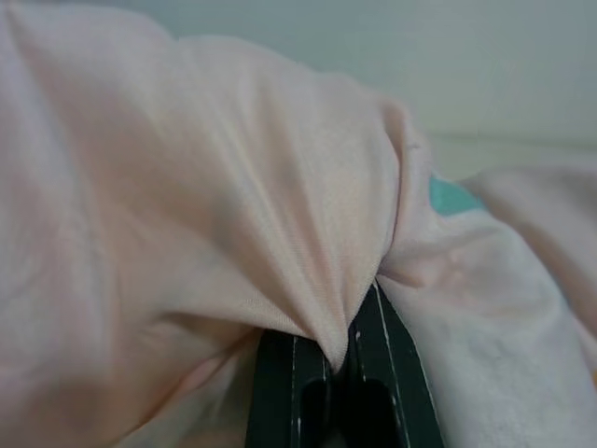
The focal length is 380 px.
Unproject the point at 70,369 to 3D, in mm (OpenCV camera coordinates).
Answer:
(-50, 32, 82)

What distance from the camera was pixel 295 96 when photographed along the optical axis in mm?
94

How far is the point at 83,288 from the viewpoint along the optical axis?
3.21 inches

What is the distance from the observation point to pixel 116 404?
0.085 metres

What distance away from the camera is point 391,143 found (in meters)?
0.099

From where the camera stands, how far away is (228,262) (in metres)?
0.077

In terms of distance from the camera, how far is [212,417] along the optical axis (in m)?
0.079

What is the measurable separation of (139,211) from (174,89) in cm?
2.7

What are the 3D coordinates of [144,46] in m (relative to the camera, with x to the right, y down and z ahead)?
(-0.035, -0.039, 0.083)

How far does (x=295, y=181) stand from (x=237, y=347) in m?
0.037

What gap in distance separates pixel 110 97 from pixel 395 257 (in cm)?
7.3

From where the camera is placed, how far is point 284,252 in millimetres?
74

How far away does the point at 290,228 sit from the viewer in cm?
7.7

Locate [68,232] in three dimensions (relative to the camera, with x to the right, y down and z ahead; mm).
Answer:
(-50, 2, 80)

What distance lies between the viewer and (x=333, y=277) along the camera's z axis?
7.4 cm

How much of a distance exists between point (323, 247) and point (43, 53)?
7.3cm

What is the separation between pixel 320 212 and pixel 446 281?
43 mm
